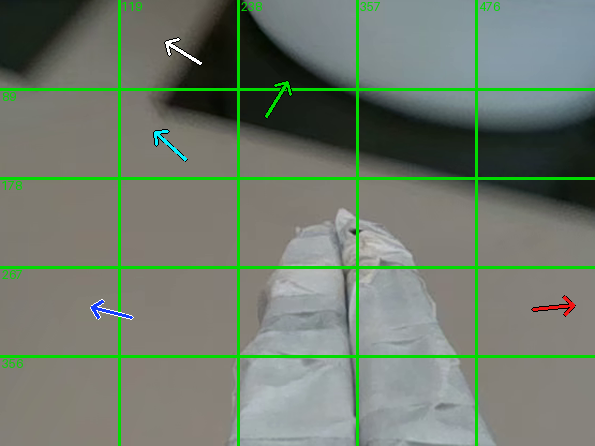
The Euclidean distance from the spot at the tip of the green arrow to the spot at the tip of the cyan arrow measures 10.0 centimeters.
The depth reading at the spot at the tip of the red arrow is 35.6 centimeters.
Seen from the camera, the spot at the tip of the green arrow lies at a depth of 45.8 centimeters.
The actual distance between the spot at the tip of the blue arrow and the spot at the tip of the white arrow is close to 22.9 centimeters.
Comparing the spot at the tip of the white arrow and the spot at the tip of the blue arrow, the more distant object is the spot at the tip of the white arrow.
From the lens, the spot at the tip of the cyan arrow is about 40.7 centimeters away.
